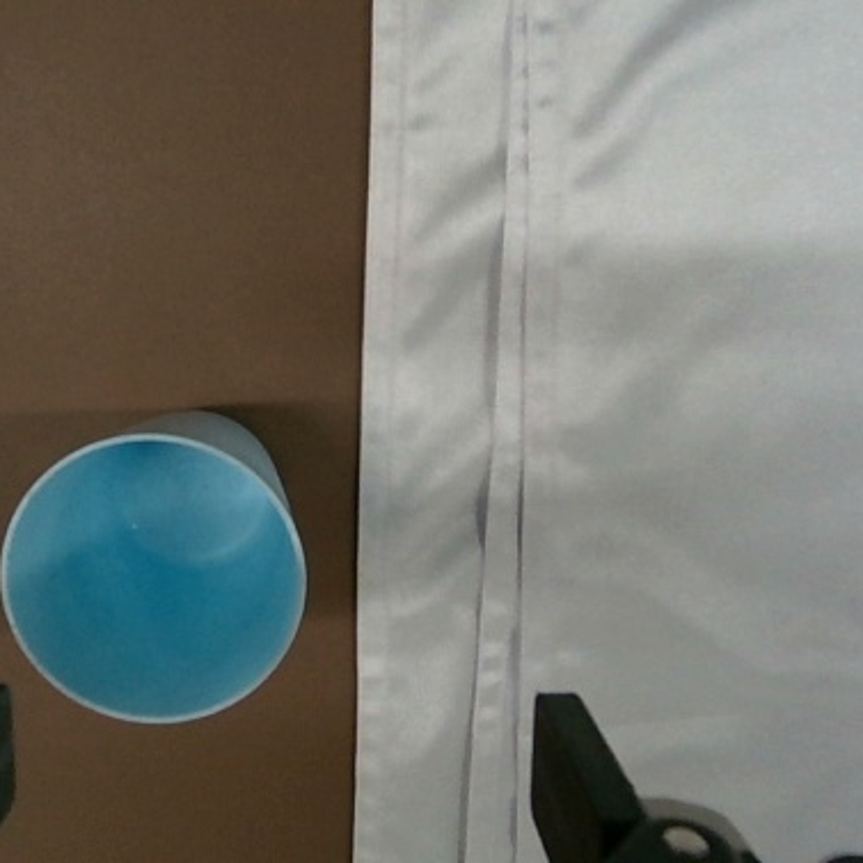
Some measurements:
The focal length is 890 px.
L/R of the cloth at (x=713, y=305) w.r.t. gripper ... right
range to the blue cup from gripper tips ... 0.151 m
the cloth height off gripper centerline, wrist view ... 0.081 m up
